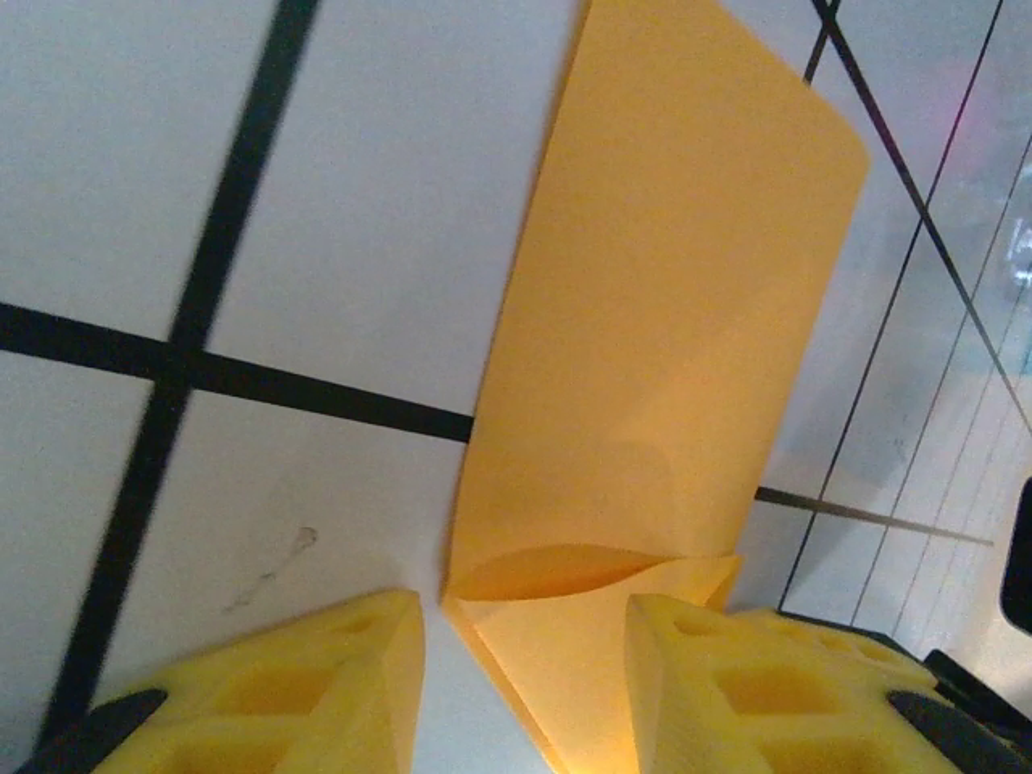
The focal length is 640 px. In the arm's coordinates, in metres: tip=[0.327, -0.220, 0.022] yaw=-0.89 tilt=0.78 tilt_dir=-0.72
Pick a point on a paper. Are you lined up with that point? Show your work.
Paper: at (700, 178)
Spot straight below the gripper: (470, 587)
Offset right in the picture ≈ 0.054 m
Offset up in the picture ≈ 0.062 m
Picture right, in the arm's axes = (cos(yaw), sin(yaw)) = (cos(-0.89), sin(-0.89)) = (0.629, -0.777)
Picture up, in the arm's axes = (-sin(yaw), cos(yaw)) = (0.777, 0.629)
Move = offset right × picture right + offset up × picture up = 0.054 × (0.629, -0.777) + 0.062 × (0.777, 0.629) = (0.082, -0.003) m
New position = tip + move = (0.327, -0.220) + (0.082, -0.003) = (0.409, -0.223) m
Distance to move = √(0.082² + (-0.003)²) = 0.082 m
Lined up (within 0.02 m)? 0.082 ≥ 0.02, so no
